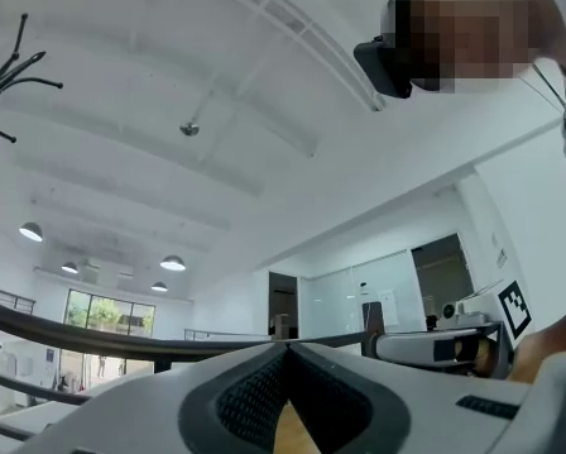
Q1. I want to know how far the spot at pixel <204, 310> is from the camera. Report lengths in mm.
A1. 5997 mm.

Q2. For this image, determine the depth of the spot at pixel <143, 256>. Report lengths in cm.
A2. Estimated at 609.6 cm.

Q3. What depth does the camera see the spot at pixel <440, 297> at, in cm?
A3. 331.1 cm from the camera.

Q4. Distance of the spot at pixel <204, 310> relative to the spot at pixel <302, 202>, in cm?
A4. They're about 531.4 cm apart.

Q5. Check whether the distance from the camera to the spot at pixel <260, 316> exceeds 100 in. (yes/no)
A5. Yes

